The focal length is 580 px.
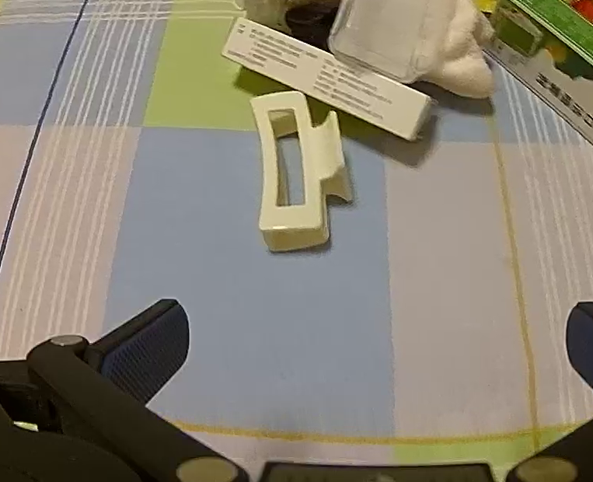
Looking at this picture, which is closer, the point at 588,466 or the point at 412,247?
the point at 588,466

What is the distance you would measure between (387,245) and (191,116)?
0.144 meters

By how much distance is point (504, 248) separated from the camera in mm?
307

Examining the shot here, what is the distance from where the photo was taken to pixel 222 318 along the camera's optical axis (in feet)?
0.967

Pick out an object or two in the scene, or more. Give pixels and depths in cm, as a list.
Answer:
- checked tablecloth (206,242): 31.2 cm
- long white carton (326,78): 31.3 cm

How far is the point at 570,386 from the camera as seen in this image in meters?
0.271

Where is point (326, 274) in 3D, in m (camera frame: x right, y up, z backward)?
(0.015, -0.018, -0.304)

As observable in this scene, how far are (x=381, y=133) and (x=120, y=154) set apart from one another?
0.520ft

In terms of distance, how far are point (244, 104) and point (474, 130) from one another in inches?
5.67

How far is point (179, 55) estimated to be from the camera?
37.1 centimetres

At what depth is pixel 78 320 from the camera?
0.964ft

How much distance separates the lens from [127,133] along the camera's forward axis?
0.345m

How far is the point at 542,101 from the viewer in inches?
13.81

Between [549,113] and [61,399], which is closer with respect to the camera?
[61,399]

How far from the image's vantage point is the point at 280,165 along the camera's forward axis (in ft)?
1.006

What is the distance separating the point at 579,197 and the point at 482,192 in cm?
6.3

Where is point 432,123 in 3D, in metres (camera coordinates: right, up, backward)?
(0.083, 0.072, -0.344)

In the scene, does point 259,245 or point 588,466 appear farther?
point 259,245
